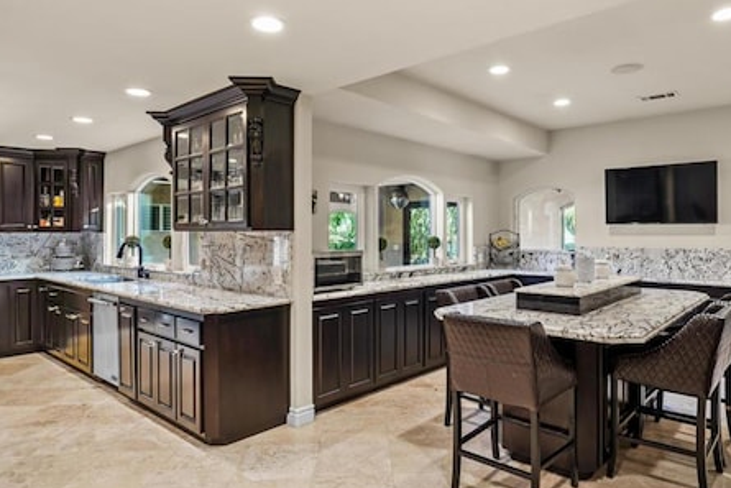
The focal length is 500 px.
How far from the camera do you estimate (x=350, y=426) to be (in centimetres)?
366

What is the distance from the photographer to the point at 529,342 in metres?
2.32

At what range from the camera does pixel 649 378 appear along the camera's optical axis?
8.56ft

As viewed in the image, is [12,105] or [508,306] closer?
[508,306]

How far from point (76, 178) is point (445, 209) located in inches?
185

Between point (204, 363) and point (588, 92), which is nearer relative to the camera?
point (204, 363)

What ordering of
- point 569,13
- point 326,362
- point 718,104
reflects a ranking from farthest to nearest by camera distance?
1. point 718,104
2. point 326,362
3. point 569,13

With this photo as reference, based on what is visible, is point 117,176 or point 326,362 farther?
point 117,176

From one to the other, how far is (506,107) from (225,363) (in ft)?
11.7

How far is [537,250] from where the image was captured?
21.1ft

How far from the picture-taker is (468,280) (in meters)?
5.38

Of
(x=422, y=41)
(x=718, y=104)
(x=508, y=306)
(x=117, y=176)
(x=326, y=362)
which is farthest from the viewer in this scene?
(x=117, y=176)

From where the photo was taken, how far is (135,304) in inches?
163

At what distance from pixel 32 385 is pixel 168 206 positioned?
230cm

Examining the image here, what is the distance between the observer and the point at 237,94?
141 inches

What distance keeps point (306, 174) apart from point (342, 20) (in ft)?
4.86

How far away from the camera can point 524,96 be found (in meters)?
4.55

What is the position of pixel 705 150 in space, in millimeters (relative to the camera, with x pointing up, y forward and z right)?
(985, 4940, 3578)

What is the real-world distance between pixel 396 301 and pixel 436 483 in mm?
1921

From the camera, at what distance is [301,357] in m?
3.74

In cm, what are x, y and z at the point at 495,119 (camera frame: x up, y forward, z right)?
(132, 513, 138)

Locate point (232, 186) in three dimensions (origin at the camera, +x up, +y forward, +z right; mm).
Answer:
(426, 3750, -963)

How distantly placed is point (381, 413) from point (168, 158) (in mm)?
2837
